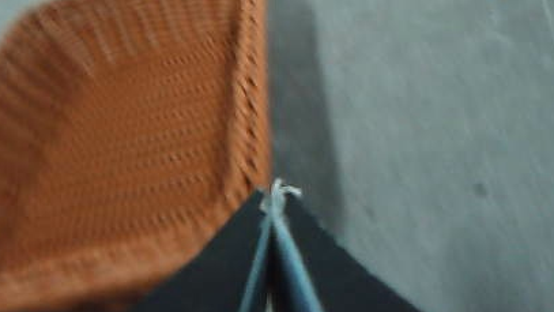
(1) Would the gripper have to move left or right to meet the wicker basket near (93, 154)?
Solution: left
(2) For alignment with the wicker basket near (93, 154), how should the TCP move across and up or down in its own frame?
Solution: 11.6 centimeters to the left; 10.9 centimeters down
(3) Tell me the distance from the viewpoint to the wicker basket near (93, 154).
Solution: approximately 38.6 centimeters
